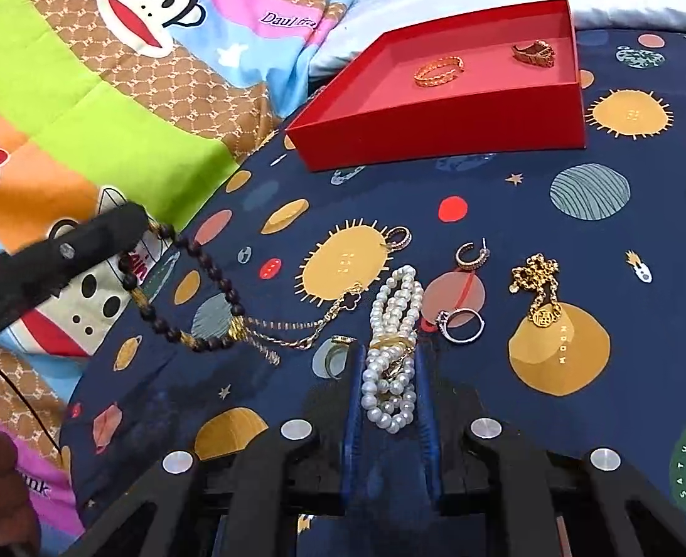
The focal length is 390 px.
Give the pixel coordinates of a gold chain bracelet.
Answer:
(302, 327)

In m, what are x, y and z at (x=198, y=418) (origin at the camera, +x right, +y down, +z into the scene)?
(-0.096, 0.090, 0.230)

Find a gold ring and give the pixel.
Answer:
[438,71]

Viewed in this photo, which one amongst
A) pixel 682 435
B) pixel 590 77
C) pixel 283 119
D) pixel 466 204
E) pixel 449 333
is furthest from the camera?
pixel 283 119

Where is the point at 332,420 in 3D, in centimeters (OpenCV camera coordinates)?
(-0.3, 3.4, 8.8)

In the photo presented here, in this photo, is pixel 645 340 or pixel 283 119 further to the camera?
pixel 283 119

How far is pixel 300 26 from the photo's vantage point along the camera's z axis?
58.2 cm

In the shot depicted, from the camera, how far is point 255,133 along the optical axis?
1.638 ft

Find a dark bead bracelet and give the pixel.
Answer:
(214, 290)

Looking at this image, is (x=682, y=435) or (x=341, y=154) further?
(x=341, y=154)

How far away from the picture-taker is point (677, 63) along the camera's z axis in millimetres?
214

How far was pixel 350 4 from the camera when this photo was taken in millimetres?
708

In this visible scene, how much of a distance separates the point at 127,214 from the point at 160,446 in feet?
0.547

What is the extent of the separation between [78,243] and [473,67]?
395 mm

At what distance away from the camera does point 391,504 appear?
0.145m

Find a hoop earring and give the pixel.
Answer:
(472,255)

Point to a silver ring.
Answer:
(462, 324)

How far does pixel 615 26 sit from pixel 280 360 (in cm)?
46.9

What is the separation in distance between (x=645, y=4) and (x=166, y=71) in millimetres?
638

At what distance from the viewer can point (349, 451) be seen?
79 millimetres

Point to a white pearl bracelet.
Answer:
[393,346]

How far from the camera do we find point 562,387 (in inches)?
5.48

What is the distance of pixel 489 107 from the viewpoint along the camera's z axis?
21.9 centimetres
